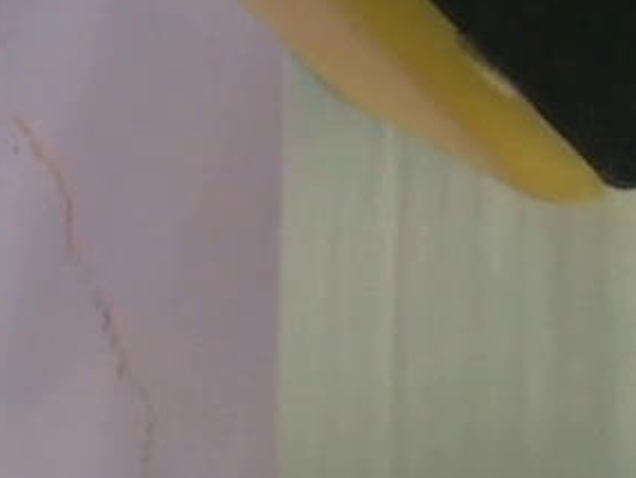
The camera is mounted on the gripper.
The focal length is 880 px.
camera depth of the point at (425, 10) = 4.6 cm
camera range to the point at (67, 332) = 19.2 cm
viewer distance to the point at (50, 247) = 19.4 cm
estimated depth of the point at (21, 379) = 19.3 cm
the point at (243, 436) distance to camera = 18.3 cm
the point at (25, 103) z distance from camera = 19.8 cm
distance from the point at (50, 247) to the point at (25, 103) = 3.2 cm
